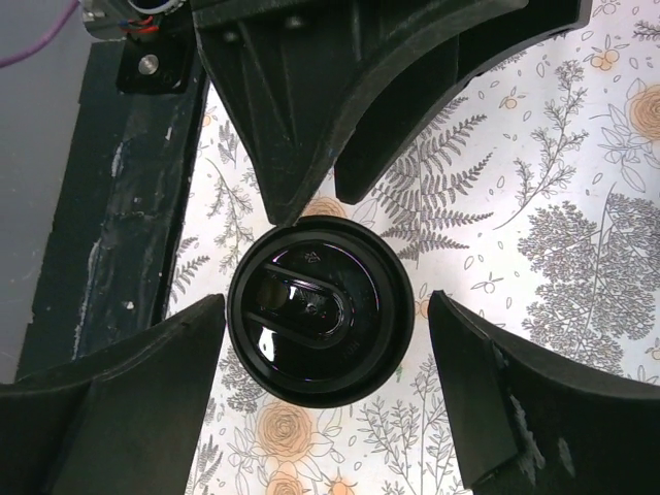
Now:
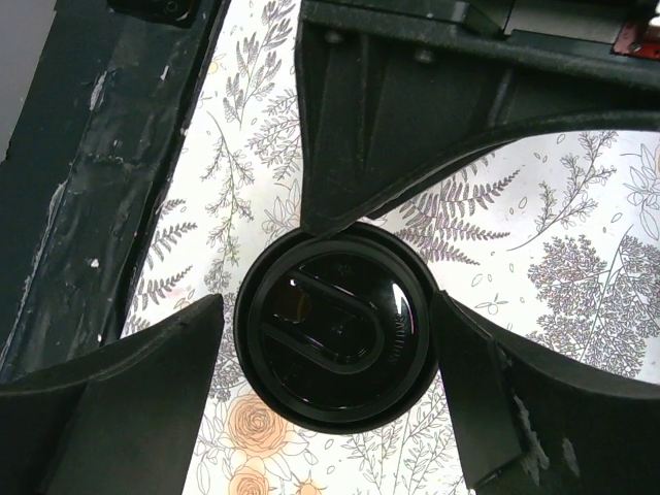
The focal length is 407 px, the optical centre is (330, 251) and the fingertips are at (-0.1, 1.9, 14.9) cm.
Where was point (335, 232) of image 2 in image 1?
[295, 219]
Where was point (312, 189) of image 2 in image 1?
[265, 181]
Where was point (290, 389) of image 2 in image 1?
[277, 368]
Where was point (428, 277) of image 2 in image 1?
[394, 260]
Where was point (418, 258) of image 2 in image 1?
[384, 244]
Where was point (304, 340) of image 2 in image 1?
[284, 323]
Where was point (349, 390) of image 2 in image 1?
[328, 363]
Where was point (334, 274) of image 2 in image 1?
[302, 262]
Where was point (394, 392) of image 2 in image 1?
[367, 359]
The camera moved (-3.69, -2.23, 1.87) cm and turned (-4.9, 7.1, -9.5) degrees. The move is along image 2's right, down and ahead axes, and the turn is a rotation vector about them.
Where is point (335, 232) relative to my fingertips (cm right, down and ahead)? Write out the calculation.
Match in image 1: (295, 219)
Lens distortion: small
Without the rotation = (295, 219) rotated by (4.9, -7.1, 9.5) degrees = (252, 173)
Shift in x = 252 - 335 = -83 px
Pixels from centre = 252 - 330 = -78 px
Depth = (focal length · move right - pixels from centre · move ahead) / shift = (407 · (-3.69) - (-78) · 1.87) / (-83) = (-1501.83 - (-145.86)) / (-83) = -1355.97 / (-83) = 16.3 cm
Right of the camera = (x - centre x) · depth / focal length = (335 - 330) · 16.3 / 407 = 0.2 cm
Down from the camera = (y - centre y) · depth / focal length = (232 - 251) · 16.3 / 407 = -0.8 cm
Offset = (right, down, depth) - fingertips = (0.2, -0.8, 16.3) - (-0.1, 1.9, 14.9) = (0.3, -2.7, 1.4) cm
If I closed now, would that point be between the fingertips? no
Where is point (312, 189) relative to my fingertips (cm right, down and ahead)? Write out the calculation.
Match in image 1: (265, 181)
Lens distortion: small
Without the rotation = (265, 181) rotated by (4.9, -7.1, 9.5) degrees = (226, 128)
Shift in x = 226 - 312 = -86 px
Pixels from centre = 226 - 330 = -104 px
Depth = (focal length · move right - pixels from centre · move ahead) / shift = (407 · (-3.69) - (-104) · 1.87) / (-86) = (-1501.83 - (-194.48)) / (-86) = -1307.35 / (-86) = 15.2 cm
Right of the camera = (x - centre x) · depth / focal length = (312 - 330) · 15.2 / 407 = -0.7 cm
Down from the camera = (y - centre y) · depth / focal length = (189 - 251) · 15.2 / 407 = -2.3 cm
Offset = (right, down, depth) - fingertips = (-0.7, -2.3, 15.2) - (-0.1, 1.9, 14.9) = (-0.6, -4.2, 0.3) cm
If I closed now, would that point be between the fingertips? no
